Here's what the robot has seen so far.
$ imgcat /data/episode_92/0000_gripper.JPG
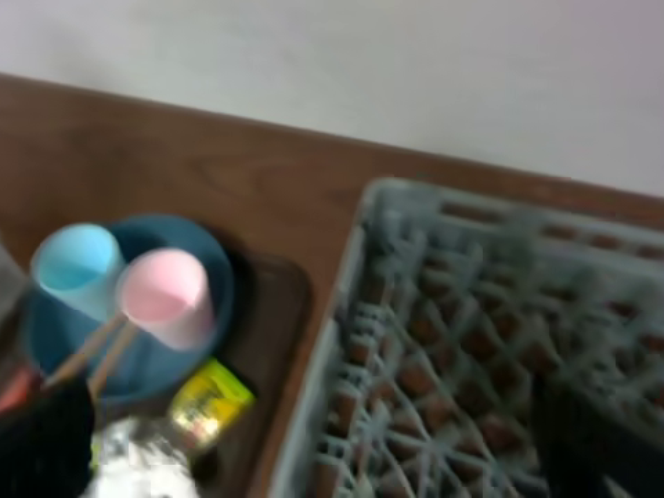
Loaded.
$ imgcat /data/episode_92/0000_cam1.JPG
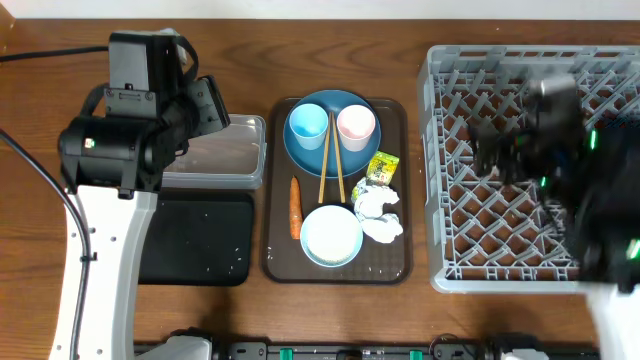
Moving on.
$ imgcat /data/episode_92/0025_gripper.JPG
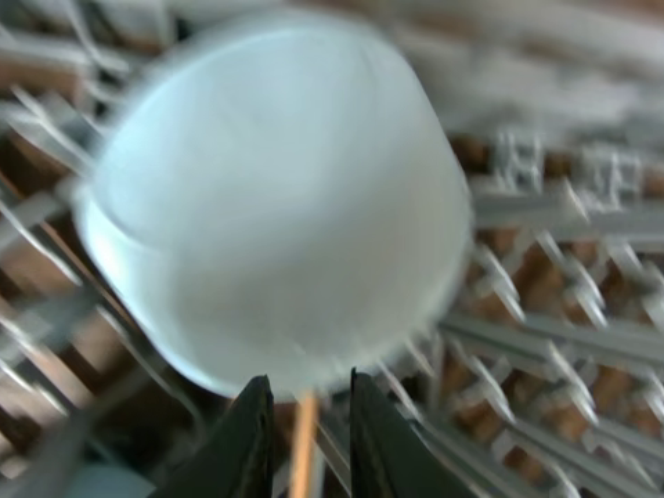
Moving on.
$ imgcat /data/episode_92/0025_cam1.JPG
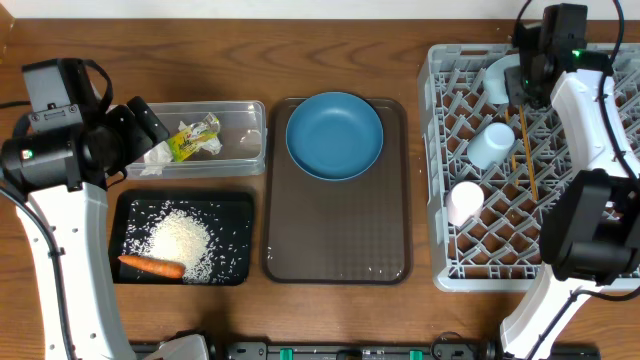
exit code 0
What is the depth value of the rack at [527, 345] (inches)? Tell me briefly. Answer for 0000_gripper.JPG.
Somewhere near 17.6 in.
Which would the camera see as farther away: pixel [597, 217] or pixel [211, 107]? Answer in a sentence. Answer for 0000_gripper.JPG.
The more distant is pixel [211, 107].
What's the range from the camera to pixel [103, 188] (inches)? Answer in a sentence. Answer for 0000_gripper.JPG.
It's about 22.8 in away.
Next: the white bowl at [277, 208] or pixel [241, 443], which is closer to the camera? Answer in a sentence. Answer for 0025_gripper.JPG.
The nearer one is pixel [241, 443].
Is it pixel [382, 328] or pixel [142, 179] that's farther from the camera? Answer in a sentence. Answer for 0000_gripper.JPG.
The more distant is pixel [142, 179].
